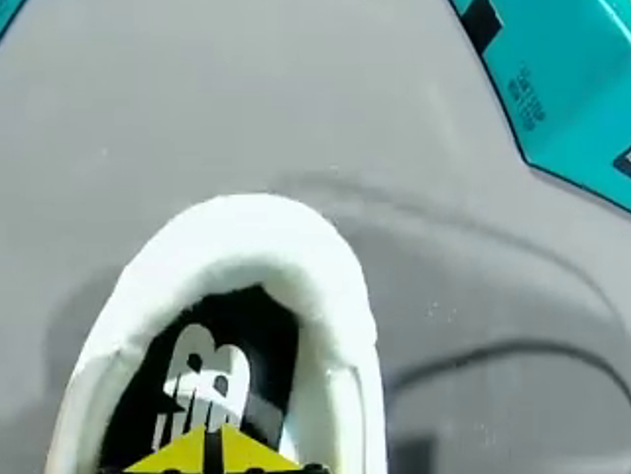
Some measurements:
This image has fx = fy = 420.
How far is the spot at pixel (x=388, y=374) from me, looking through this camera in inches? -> 7.6 inches
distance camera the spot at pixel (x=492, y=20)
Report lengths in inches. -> 13.1 inches
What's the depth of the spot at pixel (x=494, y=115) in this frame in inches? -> 12.6 inches
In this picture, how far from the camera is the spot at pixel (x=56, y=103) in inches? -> 7.7 inches
